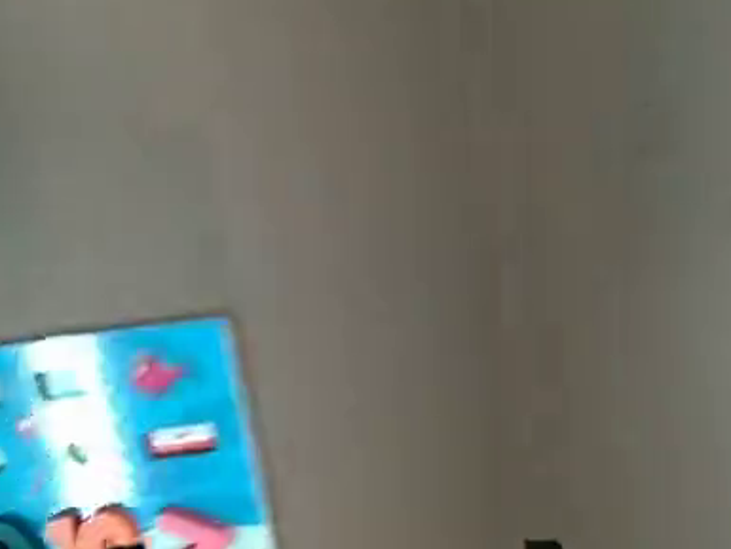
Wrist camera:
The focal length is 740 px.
Prompt: Less than 15 inches between the lens and the point at 637,16?
Response: Yep

Prompt: The point at 57,40 — depth? Give it in inches. Leave out the unit.
Response: 12.1

Prompt: Distance of the point at 483,289 from the lens? Give it in inches. Leave out the unit.
Response: 11.8

Prompt: Checking: how far is the point at 418,479 from the point at 483,289? Give it in inches. Leave out the unit.
Response: 3.5

